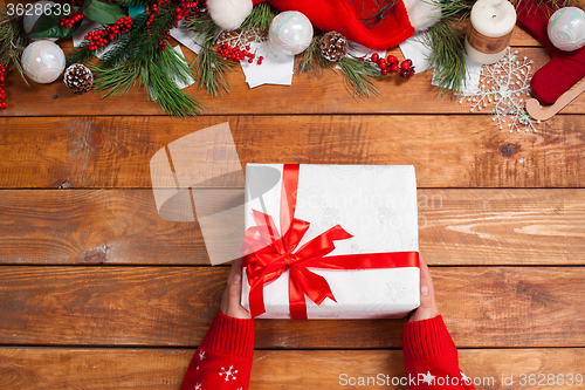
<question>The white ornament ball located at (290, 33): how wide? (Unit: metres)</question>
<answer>0.081 metres wide.</answer>
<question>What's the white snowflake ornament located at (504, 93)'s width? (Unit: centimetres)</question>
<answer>Close to 16.1 centimetres.</answer>
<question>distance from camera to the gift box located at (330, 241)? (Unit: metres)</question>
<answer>Close to 0.784 metres.</answer>
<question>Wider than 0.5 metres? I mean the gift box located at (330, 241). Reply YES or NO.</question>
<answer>NO</answer>
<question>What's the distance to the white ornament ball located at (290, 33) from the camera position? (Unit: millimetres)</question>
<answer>About 939 millimetres from the camera.</answer>
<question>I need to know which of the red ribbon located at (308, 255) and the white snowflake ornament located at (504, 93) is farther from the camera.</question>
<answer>The farther one is the white snowflake ornament.</answer>
